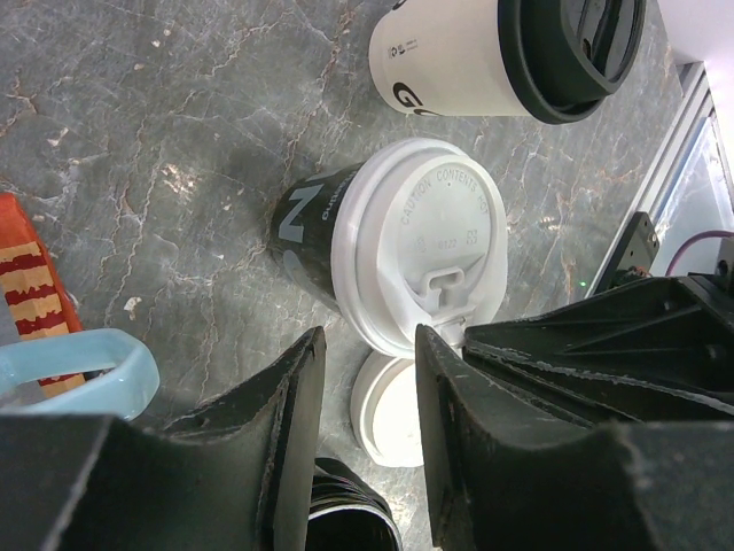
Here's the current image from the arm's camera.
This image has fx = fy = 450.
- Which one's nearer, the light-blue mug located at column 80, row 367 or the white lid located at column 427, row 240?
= light-blue mug
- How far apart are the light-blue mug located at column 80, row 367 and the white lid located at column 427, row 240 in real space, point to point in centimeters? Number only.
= 11.9
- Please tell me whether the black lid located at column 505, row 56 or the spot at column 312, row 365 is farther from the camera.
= black lid located at column 505, row 56
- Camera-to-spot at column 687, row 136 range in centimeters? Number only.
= 54.2
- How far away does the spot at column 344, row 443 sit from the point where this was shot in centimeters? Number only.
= 30.2
